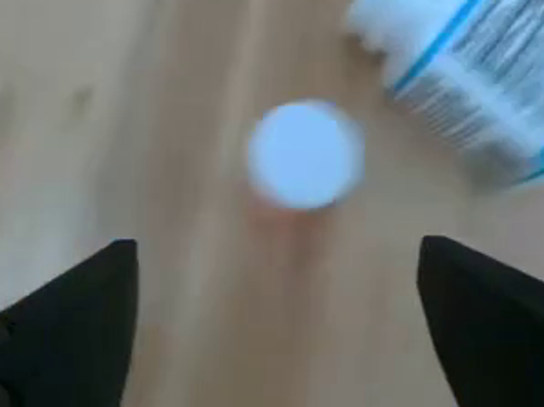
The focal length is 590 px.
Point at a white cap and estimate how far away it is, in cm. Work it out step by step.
Pixel: (305, 156)
Endpoints: (305, 101), (305, 208)
Size in the image = 208 - 101 = 107 px
Real size ~ 2.7 cm
Depth = focal length * real size / size in the image = 590 * 2.7 / 107 = 14.9 cm
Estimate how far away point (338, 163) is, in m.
0.144
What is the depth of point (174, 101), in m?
0.209
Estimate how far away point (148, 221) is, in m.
0.199
